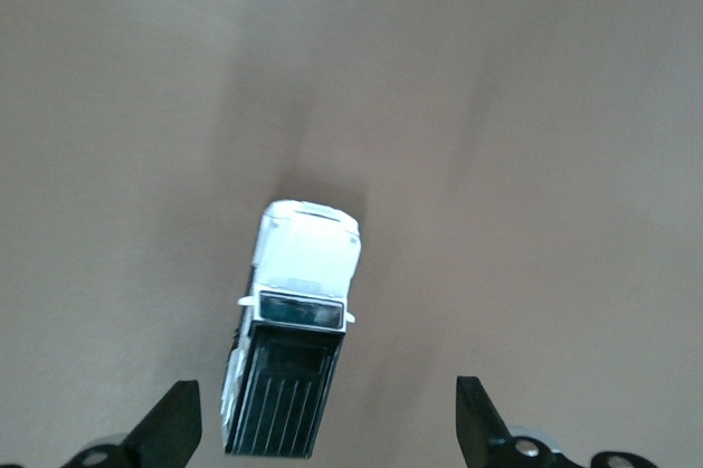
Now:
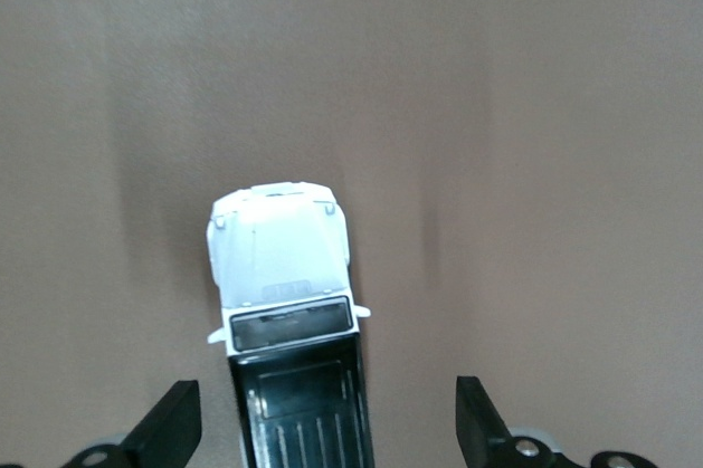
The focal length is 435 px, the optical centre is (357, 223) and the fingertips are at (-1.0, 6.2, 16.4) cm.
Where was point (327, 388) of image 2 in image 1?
[311, 362]
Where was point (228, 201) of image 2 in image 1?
[284, 207]
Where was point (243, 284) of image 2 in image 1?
[276, 271]
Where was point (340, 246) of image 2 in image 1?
[350, 267]
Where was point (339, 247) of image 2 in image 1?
[349, 267]
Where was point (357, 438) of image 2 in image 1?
[317, 401]
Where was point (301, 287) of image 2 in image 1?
[314, 287]
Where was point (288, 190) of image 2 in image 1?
[328, 214]
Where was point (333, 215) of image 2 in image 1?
[354, 243]
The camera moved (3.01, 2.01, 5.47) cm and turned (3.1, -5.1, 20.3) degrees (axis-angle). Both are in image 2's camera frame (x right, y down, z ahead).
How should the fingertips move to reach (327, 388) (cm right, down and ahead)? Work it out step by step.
In image 1: (311, 362)
Lens distortion: small
With the camera's turn undone = (311, 362) rotated by (-3.1, 5.1, -20.3) degrees = (405, 389)
Disparity in x = 405 - 327 = 78 px
Pixels from centre = 405 - 357 = 48 px
Depth = (focal length * move right - pixels from centre * move ahead) / disparity = (435 * 3.01 - 48 * 5.47) / 78 = (1309.35 - 262.56) / 78 = 1046.79 / 78 = 13.4 cm
Right of the camera = (x - centre x) * depth / focal length = (327 - 357) * 13.4 / 435 = -0.9 cm
Down from the camera = (y - centre y) * depth / focal length = (388 - 223) * 13.4 / 435 = 5.1 cm
Offset = (right, down, depth) - fingertips = (-0.9, 5.1, 13.4) - (-1.0, 6.2, 16.4) = (0.1, -1.1, -3.0) cm
Between the fingers? maybe
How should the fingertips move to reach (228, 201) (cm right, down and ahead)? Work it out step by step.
In image 1: (284, 207)
Lens distortion: small
With the camera's turn undone = (284, 207) rotated by (-3.1, 5.1, -20.3) degrees = (326, 249)
Disparity in x = 326 - 228 = 98 px
Pixels from centre = 326 - 357 = -31 px
Depth = (focal length * move right - pixels from centre * move ahead) / disparity = (435 * 3.01 - (-31) * 5.47) / 98 = (1309.35 - (-169.57)) / 98 = 1478.92 / 98 = 15.1 cm
Right of the camera = (x - centre x) * depth / focal length = (228 - 357) * 15.1 / 435 = -4.5 cm
Down from the camera = (y - centre y) * depth / focal length = (201 - 223) * 15.1 / 435 = -0.8 cm
Offset = (right, down, depth) - fingertips = (-4.5, -0.8, 15.1) - (-1.0, 6.2, 16.4) = (-3.5, -7.0, -1.3) cm
Between the fingers? no
